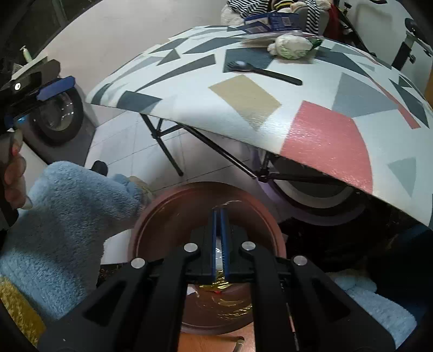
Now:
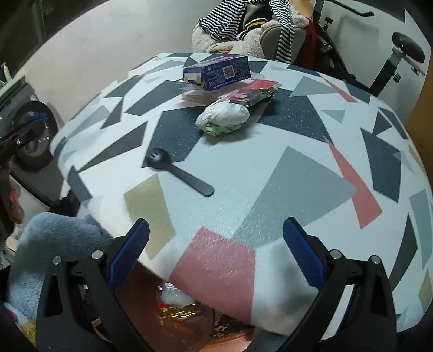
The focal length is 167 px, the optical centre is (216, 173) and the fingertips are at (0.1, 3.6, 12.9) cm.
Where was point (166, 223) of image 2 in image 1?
[268, 99]
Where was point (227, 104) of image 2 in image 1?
[294, 36]
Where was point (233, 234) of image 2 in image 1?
[331, 107]
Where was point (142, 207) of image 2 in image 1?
[236, 92]
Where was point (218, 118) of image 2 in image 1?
[291, 42]
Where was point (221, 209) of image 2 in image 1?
[313, 93]
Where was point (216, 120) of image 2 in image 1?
[288, 43]
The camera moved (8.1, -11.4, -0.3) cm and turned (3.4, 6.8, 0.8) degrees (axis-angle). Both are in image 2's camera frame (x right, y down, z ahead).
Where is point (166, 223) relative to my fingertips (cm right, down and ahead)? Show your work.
In image 1: (268, 99)
Lens distortion: too large to triangulate
Estimated depth ≈ 15.6 cm
Right of the camera ≈ -5.1 cm
Down from the camera ≈ 5.0 cm
Offset = (right, down, depth) - fingertips = (-5.1, 5.0, 15.6) - (0.1, 3.6, 12.9) = (-5.2, 1.4, 2.7) cm
Between the fingers? no
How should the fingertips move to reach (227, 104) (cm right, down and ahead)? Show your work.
In image 1: (294, 36)
Lens distortion: too large to triangulate
Estimated depth ≈ 19.1 cm
Right of the camera ≈ 1.3 cm
Down from the camera ≈ -8.4 cm
Offset = (right, down, depth) - fingertips = (1.3, -8.4, 19.1) - (0.1, 3.6, 12.9) = (1.2, -12.0, 6.2) cm
Between the fingers? no
